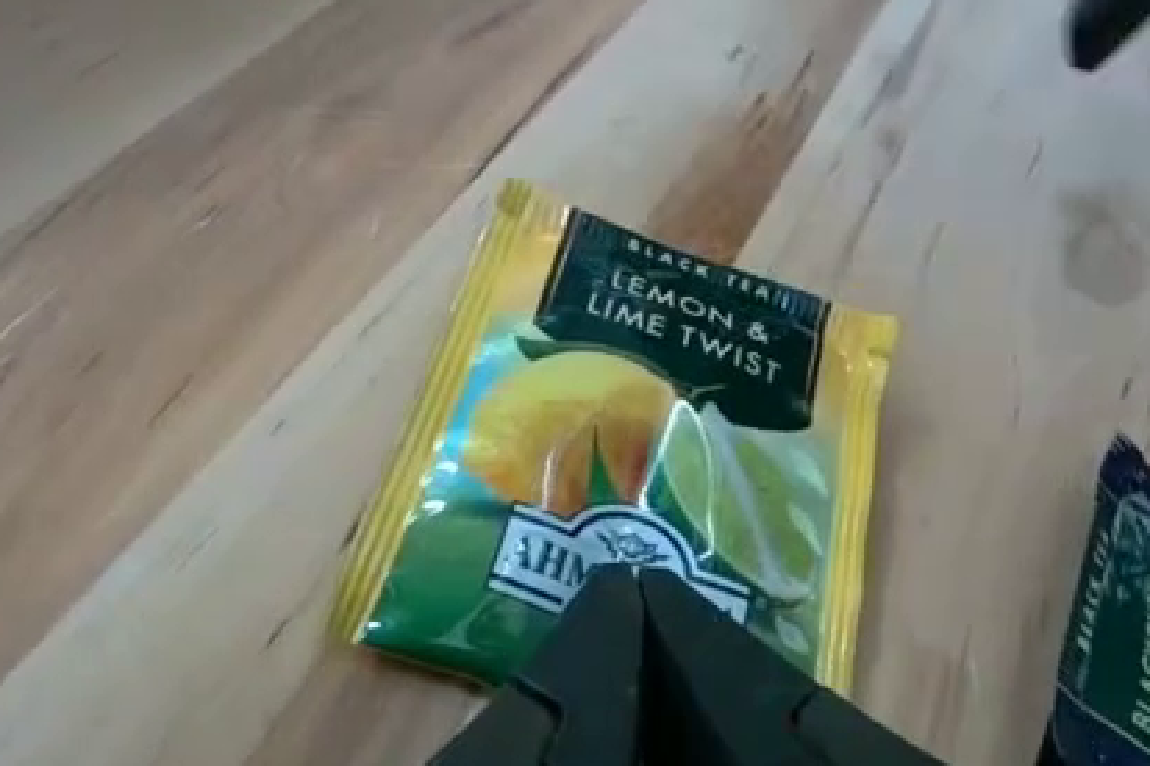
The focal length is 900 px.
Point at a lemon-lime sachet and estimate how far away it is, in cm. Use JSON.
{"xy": [548, 467], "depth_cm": 11.4}
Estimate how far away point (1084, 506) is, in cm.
13.5
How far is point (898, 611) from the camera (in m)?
0.12
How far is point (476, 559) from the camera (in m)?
0.11
